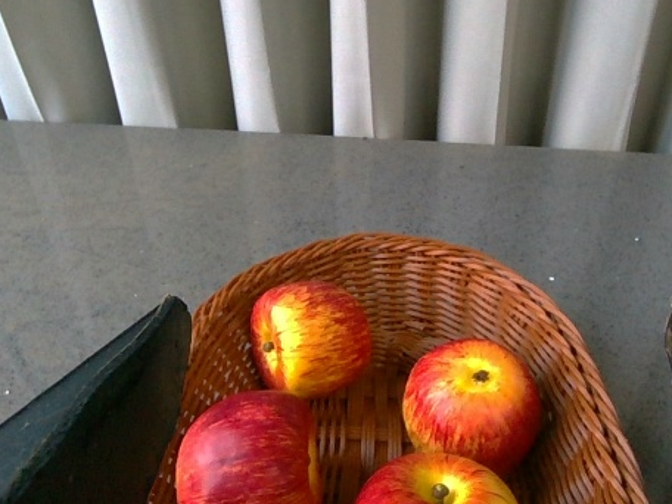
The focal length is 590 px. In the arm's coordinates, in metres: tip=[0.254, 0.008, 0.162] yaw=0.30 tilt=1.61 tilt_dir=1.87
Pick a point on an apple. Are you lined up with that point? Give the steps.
Apple: at (249, 482)
Spot straight below the gripper: below the image
Offset right in the image ~ -0.053 m
Offset up in the image ~ 0.074 m
Image right, in the arm's axes = (cos(yaw), sin(yaw)) = (cos(0.30), sin(0.30)) = (0.955, 0.296)
Image up, in the arm's axes = (-sin(yaw), cos(yaw)) = (-0.296, 0.955)
Move = offset right * image right + offset up * image up = -0.053 * (0.955, 0.296) + 0.074 * (-0.296, 0.955) = (-0.073, 0.055) m
Goal = tip + move = (0.254, 0.008) + (-0.073, 0.055) = (0.181, 0.063) m
Length of the move = sqrt((-0.073)**2 + 0.055**2) = 0.091 m
Lined up (within 0.02 m)? 0.091 >= 0.02, so no
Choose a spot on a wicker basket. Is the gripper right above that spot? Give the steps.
Wicker basket: at (426, 291)
Spot straight below the gripper: below the image
Offset right in the image ~ 0.034 m
Offset up in the image ~ 0.242 m
Image right, in the arm's axes = (cos(yaw), sin(yaw)) = (cos(0.30), sin(0.30)) = (0.955, 0.296)
Image up, in the arm's axes = (-sin(yaw), cos(yaw)) = (-0.296, 0.955)
Move = offset right * image right + offset up * image up = 0.034 * (0.955, 0.296) + 0.242 * (-0.296, 0.955) = (-0.039, 0.241) m
Goal = tip + move = (0.254, 0.008) + (-0.039, 0.241) = (0.215, 0.249) m
Length of the move = sqrt((-0.039)**2 + 0.241**2) = 0.244 m
Lined up (within 0.02 m)? 0.244 >= 0.02, so no
